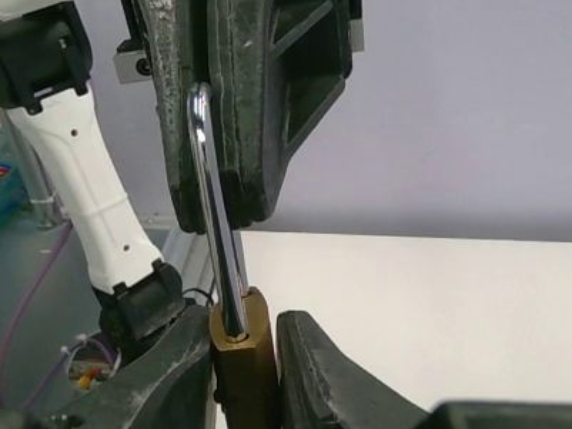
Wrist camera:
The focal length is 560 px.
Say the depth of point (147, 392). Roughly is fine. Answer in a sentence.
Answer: Point (147, 392) sits about 8 centimetres away.
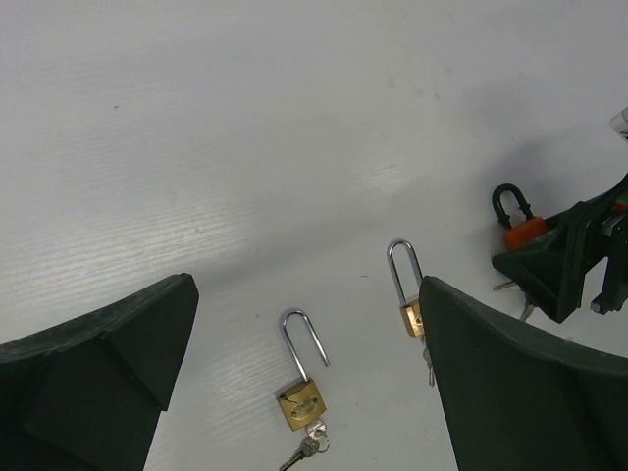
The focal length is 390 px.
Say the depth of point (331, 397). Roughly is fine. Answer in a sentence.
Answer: Point (331, 397) sits about 30 centimetres away.
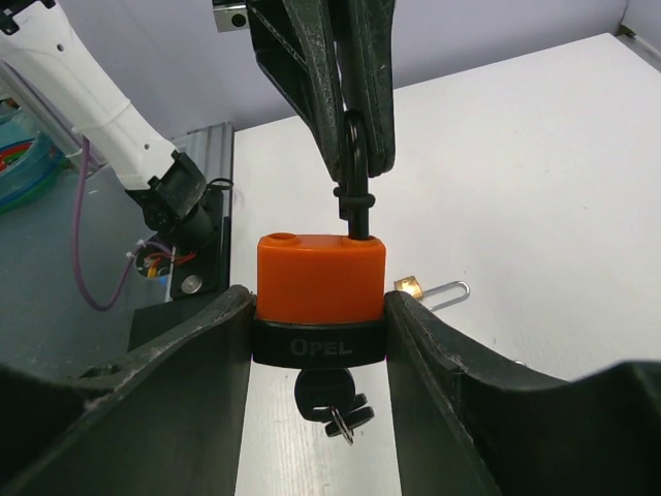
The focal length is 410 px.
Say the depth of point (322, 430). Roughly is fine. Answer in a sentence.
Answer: Point (322, 430) sits about 41 centimetres away.
